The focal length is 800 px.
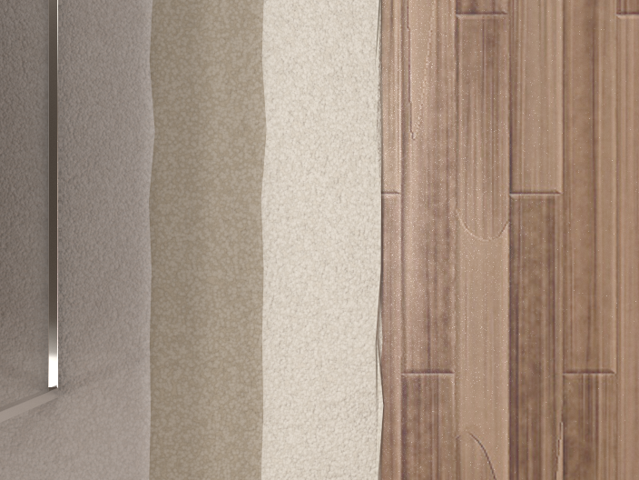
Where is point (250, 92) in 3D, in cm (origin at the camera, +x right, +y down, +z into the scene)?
(-11, -23, 130)

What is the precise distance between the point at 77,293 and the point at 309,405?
41 cm

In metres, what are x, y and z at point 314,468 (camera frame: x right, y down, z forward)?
(-0.01, 0.36, 1.27)

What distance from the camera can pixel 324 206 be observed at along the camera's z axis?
128 centimetres

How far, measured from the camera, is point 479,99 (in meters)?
1.28

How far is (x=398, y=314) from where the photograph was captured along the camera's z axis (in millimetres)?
1279

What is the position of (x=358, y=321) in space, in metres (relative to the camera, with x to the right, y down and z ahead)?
(0.06, 0.13, 1.27)

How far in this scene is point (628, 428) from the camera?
49.3 inches

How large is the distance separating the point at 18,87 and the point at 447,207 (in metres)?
0.71

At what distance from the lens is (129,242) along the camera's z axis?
1.30m

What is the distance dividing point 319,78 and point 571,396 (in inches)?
25.4

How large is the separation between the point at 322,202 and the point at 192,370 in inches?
13.3

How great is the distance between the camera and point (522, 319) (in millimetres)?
1266

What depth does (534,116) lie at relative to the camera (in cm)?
127

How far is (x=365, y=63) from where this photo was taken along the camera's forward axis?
1.28m

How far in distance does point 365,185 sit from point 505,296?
0.93ft

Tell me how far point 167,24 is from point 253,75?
0.16 m

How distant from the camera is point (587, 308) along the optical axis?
1.26 meters
